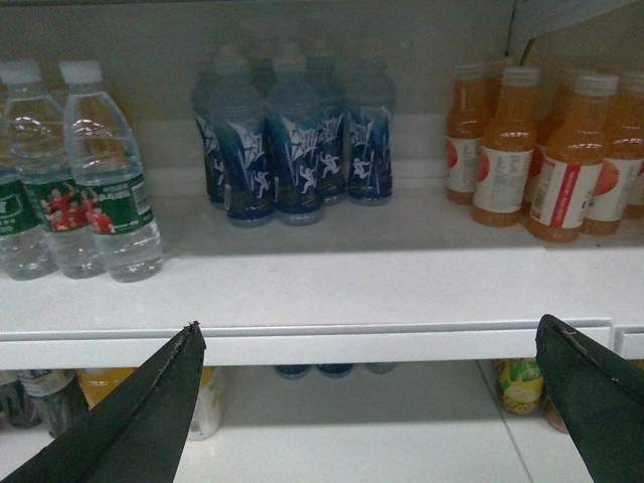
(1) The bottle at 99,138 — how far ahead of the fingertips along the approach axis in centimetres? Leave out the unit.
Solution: 30.3
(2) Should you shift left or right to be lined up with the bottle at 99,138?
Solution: left
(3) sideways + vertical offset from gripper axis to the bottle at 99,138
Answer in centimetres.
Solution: left 22.2, then down 2.9
